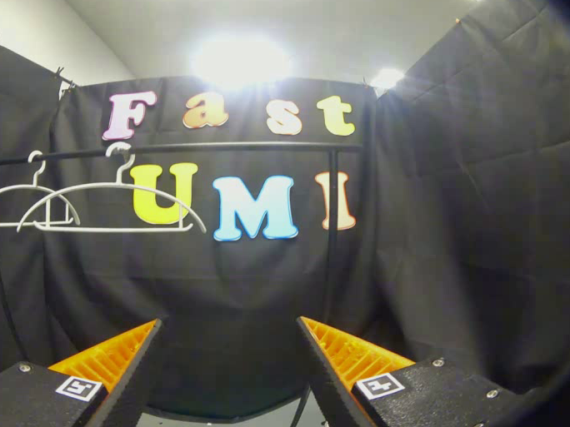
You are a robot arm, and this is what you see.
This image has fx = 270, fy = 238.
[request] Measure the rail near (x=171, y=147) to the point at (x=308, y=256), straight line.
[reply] 81.6 cm
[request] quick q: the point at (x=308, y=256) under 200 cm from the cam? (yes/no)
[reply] Yes
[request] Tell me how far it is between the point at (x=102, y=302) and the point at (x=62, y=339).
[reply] 41.0 cm
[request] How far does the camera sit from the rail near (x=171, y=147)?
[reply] 42.9 cm
